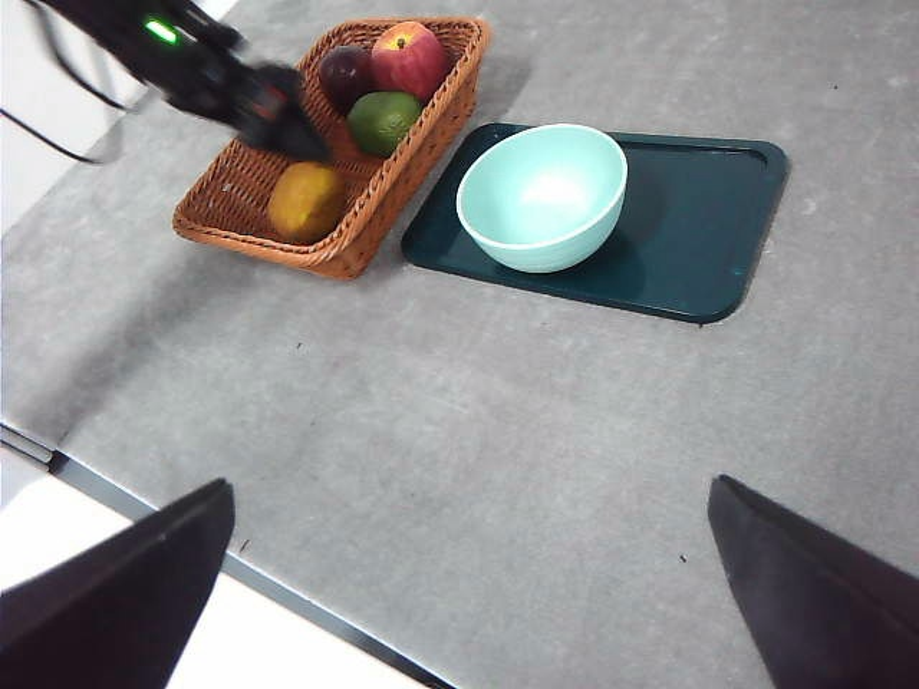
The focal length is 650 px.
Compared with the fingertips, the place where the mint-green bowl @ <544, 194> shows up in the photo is higher.
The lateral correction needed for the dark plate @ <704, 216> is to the right.
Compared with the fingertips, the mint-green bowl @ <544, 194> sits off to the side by 5.7 centimetres to the right.
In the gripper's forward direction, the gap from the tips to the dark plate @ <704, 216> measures 36.0 centimetres.
